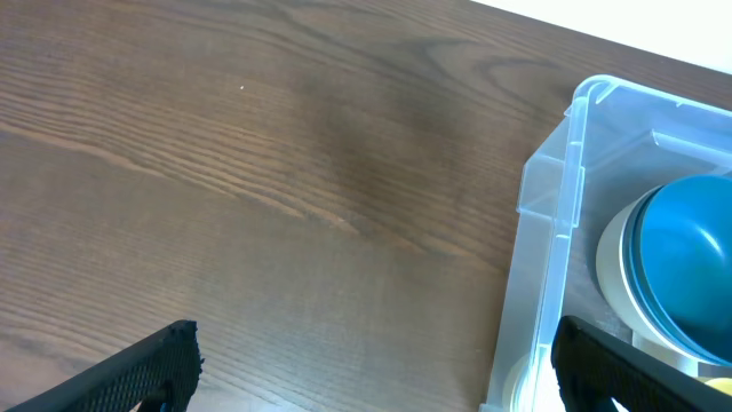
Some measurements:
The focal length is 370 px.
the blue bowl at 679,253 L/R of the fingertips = Right
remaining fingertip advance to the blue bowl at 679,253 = 0.250 m
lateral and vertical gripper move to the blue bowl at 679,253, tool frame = Right 0.322 m and down 0.138 m
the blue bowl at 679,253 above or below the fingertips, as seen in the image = Above
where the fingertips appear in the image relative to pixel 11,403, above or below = Above
